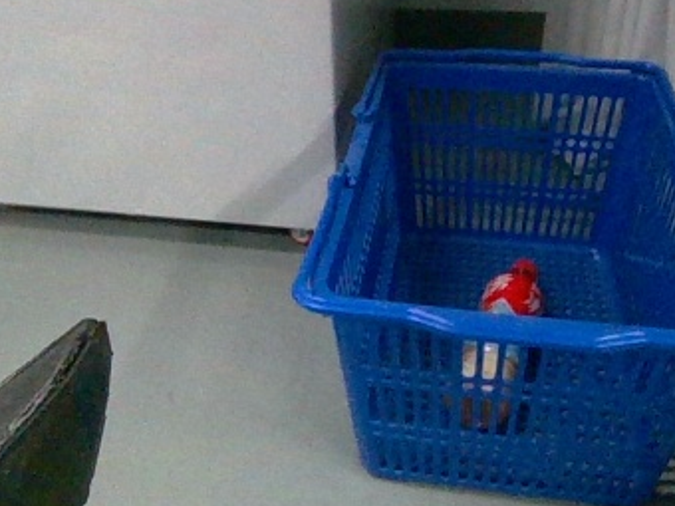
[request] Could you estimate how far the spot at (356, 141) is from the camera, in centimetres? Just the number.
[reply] 74.2
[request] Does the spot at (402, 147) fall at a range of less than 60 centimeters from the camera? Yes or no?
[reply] no
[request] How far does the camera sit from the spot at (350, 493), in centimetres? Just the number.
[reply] 72.9
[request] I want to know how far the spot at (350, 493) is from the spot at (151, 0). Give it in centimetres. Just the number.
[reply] 51.1
